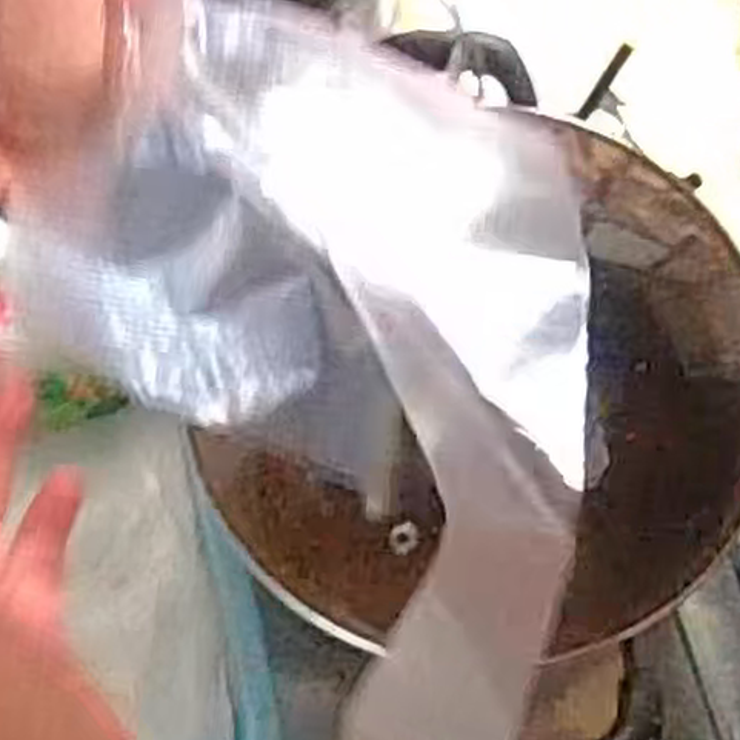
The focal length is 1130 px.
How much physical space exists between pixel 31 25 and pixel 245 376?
0.103m

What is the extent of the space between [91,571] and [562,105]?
1.494 metres

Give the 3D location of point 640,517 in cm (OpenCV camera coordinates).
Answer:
(11.4, 6.2, 47.5)

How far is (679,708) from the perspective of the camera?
1.876 ft

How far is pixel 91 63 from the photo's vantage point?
253mm

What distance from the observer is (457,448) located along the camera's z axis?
0.261 m

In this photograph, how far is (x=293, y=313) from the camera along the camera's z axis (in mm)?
306

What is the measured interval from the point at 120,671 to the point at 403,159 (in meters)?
0.379

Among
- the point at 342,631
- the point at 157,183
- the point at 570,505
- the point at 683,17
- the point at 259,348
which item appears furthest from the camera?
the point at 683,17

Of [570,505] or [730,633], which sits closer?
[570,505]

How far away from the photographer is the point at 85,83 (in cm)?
25.4

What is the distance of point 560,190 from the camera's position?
28.9cm

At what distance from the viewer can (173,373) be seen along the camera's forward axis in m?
0.290

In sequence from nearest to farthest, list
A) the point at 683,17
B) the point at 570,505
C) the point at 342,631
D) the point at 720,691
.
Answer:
the point at 570,505 < the point at 342,631 < the point at 720,691 < the point at 683,17

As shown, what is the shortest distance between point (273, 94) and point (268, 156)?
16mm

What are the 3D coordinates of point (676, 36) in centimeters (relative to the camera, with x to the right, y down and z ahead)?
(52.2, -57.0, 187.6)

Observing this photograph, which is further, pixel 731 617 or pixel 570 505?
pixel 731 617

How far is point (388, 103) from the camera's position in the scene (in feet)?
0.949

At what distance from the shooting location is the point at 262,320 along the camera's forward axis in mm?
302

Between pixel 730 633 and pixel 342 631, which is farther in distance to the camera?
pixel 730 633

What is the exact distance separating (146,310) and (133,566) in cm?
34.5

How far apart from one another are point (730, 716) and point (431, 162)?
39.7 cm

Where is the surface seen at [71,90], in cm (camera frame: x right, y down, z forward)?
(-6.7, -6.3, 25.4)
